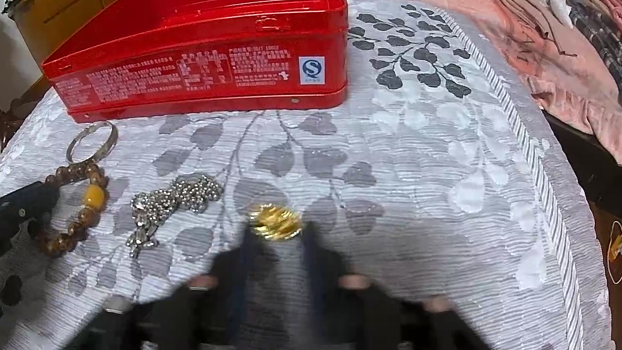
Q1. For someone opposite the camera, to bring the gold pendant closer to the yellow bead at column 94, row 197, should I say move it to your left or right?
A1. Right

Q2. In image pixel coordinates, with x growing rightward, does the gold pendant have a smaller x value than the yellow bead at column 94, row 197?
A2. No

